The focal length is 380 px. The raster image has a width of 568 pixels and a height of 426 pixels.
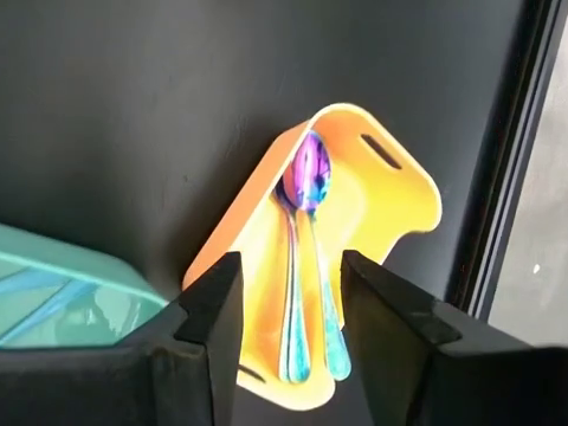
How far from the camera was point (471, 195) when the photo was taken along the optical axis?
0.46 metres

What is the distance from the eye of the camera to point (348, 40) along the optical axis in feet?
1.18

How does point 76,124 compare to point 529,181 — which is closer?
point 76,124

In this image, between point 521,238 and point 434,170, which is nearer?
point 434,170

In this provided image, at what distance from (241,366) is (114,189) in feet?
0.57

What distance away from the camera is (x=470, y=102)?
437 millimetres

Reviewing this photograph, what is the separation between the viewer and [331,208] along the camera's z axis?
375mm

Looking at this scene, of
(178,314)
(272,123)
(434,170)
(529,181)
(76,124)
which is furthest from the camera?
(529,181)

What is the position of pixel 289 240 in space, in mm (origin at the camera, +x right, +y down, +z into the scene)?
(4, 25, 356)

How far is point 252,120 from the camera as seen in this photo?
0.33 metres

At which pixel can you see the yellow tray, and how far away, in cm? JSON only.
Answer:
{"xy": [386, 202], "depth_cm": 36.3}

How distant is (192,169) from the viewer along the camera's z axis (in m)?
0.32

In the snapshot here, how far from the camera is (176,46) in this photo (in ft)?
0.97

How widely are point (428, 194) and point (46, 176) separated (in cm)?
29.8

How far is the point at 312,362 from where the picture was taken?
1.115 feet

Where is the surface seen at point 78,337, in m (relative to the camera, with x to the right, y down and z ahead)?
(-0.159, 0.097, 0.285)

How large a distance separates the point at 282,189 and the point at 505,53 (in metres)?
0.31

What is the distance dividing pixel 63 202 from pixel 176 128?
104mm
